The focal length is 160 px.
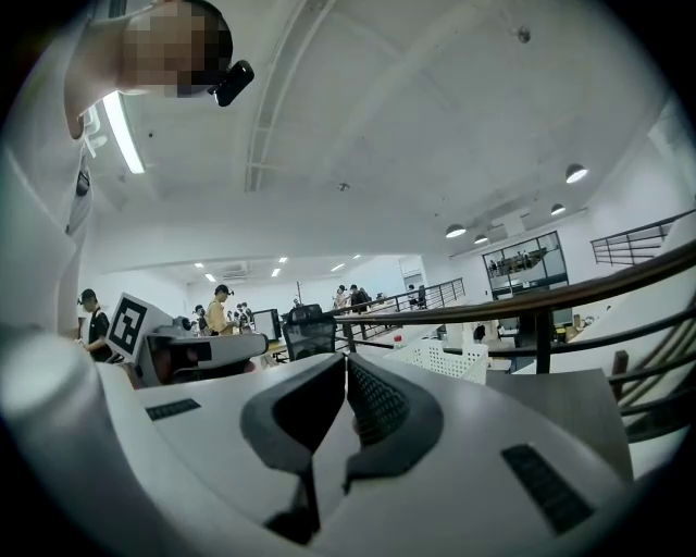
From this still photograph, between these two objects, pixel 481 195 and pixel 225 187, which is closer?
pixel 225 187

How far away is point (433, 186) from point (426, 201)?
1.832ft

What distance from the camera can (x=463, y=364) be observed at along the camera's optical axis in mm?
393

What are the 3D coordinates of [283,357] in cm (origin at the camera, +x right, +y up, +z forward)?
(-148.1, -182.9, 320.4)

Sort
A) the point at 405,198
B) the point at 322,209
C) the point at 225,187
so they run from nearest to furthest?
the point at 225,187, the point at 322,209, the point at 405,198

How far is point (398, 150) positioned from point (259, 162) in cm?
234.9

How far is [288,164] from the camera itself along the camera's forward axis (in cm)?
236.9

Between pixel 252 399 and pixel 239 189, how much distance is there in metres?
3.362

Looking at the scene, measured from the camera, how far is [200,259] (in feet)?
6.523

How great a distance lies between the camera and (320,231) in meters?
3.156

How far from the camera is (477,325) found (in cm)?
608.1

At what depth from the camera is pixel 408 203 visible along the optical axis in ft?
12.990

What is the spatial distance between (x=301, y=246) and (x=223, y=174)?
72.94 inches

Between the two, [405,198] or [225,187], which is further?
[405,198]

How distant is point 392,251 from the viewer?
414.0 cm

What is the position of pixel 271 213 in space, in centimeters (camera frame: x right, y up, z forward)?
(-143.6, 109.4, 268.0)

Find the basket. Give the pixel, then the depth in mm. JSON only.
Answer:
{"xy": [446, 357], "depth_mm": 454}

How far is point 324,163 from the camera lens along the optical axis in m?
2.523
